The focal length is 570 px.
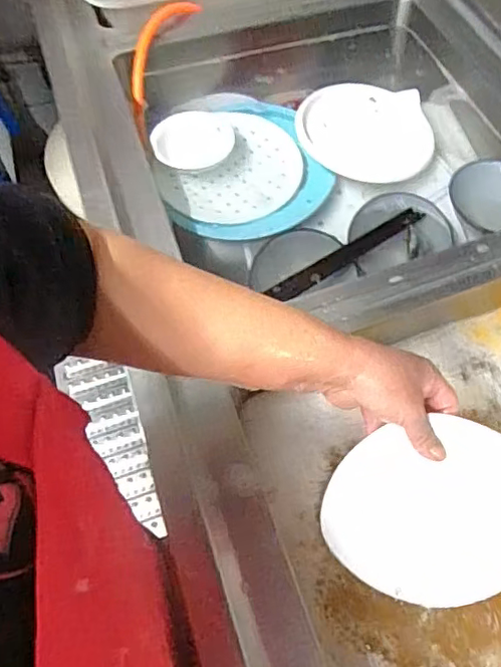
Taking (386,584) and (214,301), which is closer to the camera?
(214,301)

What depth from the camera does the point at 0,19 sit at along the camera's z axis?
140.7 centimetres

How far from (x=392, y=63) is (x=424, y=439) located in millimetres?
787

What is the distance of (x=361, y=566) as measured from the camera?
519mm

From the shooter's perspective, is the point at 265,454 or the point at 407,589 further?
the point at 265,454

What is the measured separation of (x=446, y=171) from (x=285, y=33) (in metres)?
0.377

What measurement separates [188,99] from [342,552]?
72.7 centimetres

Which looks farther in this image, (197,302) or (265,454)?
(265,454)

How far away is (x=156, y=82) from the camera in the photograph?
943 mm

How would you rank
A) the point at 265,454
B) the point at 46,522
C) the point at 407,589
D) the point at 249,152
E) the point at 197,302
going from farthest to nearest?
the point at 249,152, the point at 265,454, the point at 407,589, the point at 197,302, the point at 46,522

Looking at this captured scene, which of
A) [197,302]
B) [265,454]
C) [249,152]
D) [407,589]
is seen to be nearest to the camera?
[197,302]

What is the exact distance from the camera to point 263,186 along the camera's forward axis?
2.641 ft

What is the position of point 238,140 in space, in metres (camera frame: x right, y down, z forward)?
(-0.014, -0.287, 0.846)

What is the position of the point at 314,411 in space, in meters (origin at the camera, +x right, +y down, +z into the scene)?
(0.074, 0.085, 0.634)

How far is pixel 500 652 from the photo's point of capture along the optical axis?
52.4cm

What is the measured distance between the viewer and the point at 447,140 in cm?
90.0

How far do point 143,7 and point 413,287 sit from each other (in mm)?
665

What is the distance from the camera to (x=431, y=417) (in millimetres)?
462

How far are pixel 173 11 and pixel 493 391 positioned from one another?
741mm

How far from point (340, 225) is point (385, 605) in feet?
1.499

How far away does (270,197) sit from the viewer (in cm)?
79.7

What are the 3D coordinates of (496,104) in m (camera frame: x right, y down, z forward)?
(0.382, -0.355, 0.833)

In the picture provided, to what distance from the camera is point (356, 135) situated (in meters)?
0.846
